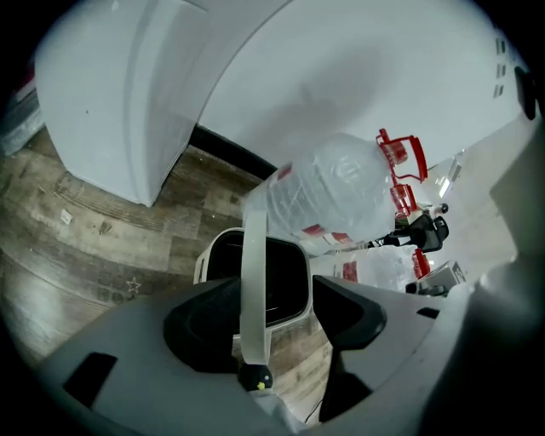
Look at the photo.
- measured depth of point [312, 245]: 0.576 m
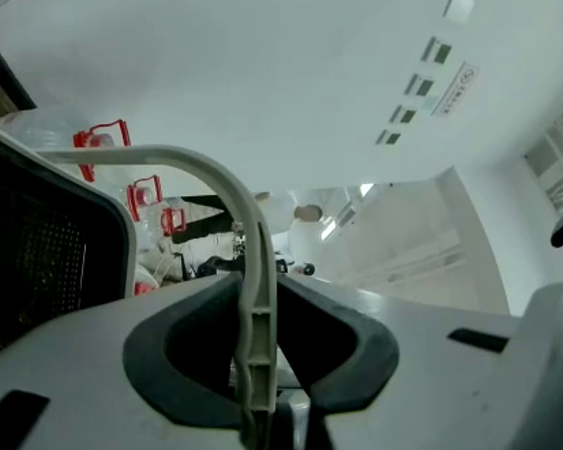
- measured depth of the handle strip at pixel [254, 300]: 0.105 m
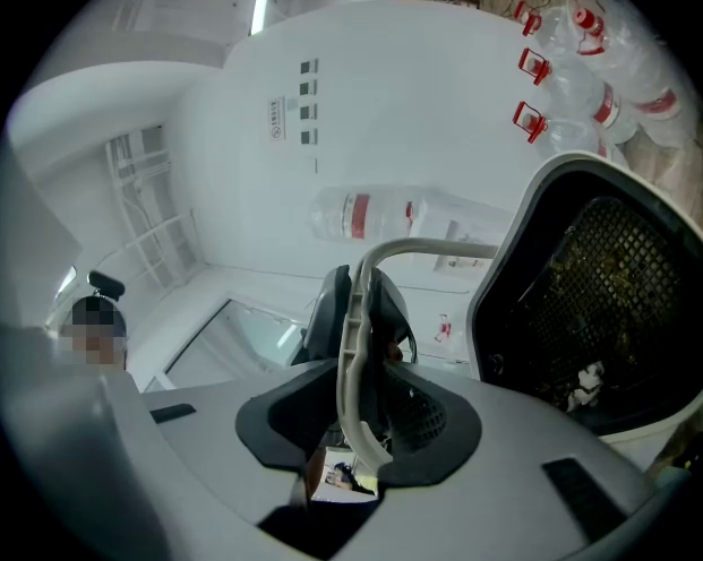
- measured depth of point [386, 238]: 0.719 m
